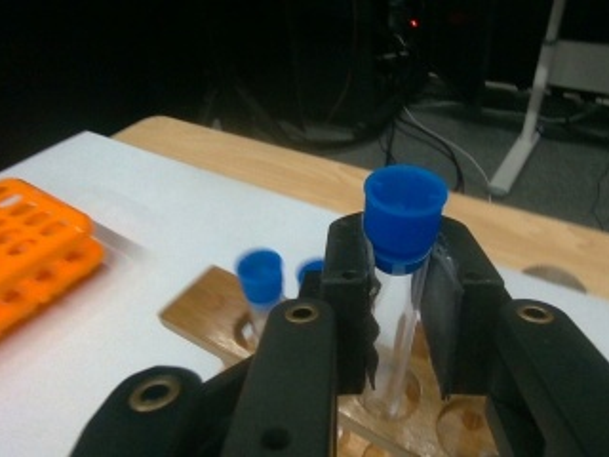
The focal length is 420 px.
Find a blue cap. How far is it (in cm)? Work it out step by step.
Location: (406, 191)
Opposite edges: (405, 166), (405, 273)
Size in the image = 273 - 166 = 107 px
Actual size ≈ 1.9 cm
Distance from the camera = focal length · actual size / size in the image = 420 · 1.9 / 107 = 7.5 cm
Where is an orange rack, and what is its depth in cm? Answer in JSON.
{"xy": [25, 248], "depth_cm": 28.9}
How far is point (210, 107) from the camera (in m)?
1.502
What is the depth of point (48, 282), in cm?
29.3
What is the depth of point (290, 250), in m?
0.334
